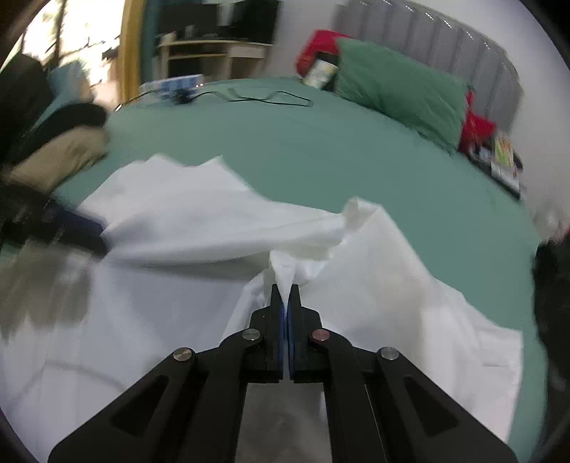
Measured from the camera, the closer of the spot at pixel x=431, y=123 and the spot at pixel x=307, y=316 is the spot at pixel x=307, y=316.
Seen from the camera, the spot at pixel x=463, y=319 lies at a depth of 14.2 cm.
Measured in 3D, the distance from the spot at pixel x=463, y=319 to the spot at pixel x=189, y=60 is 210.6 cm.
The z-distance from the camera to the spot at pixel x=330, y=82 is 93.0 cm.
In this image, the depth of the spot at pixel x=383, y=283 is roughly 14.9 cm.
The depth of the spot at pixel x=174, y=301 is 12.7 cm.
As far as I can tell, the spot at pixel x=189, y=60 is 123.7 cm from the camera.
